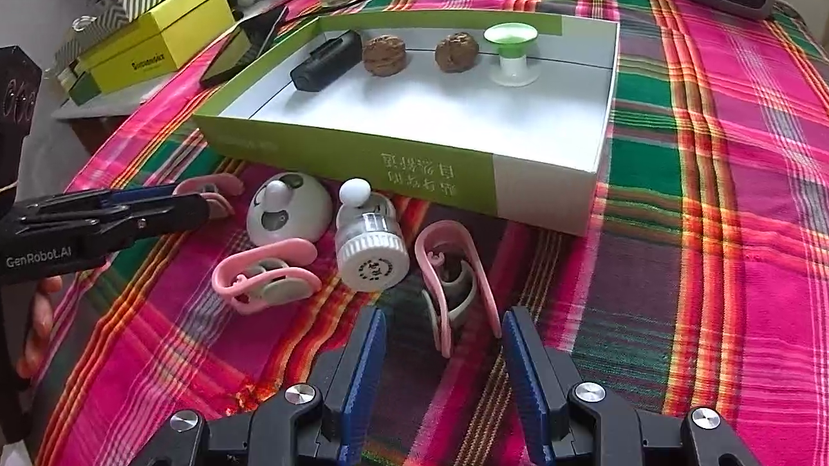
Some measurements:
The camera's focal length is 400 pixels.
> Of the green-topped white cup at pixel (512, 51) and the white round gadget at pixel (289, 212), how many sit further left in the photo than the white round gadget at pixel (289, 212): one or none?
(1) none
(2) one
1
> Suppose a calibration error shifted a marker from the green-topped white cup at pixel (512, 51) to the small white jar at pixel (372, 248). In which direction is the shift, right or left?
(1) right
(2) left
2
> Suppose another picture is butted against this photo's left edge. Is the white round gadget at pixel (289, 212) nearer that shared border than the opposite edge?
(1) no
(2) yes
2
